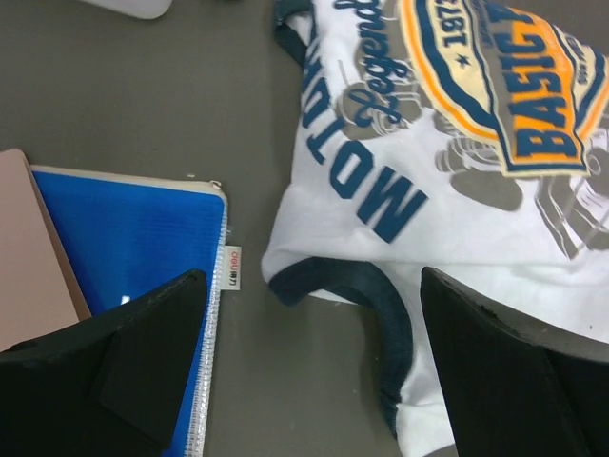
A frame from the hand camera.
Q: Is the point at (130, 441) set back farther from the camera than the point at (47, 307)? Write 1 for yes and 0 for no.
A: 0
Q: Please report the distance between the lens and the point at (560, 180). Roughly is fine.
A: Approximately 176 millimeters.
Q: What distance separates the point at (343, 264) from the camera? Roughly is fine.
A: Approximately 183 millimeters.
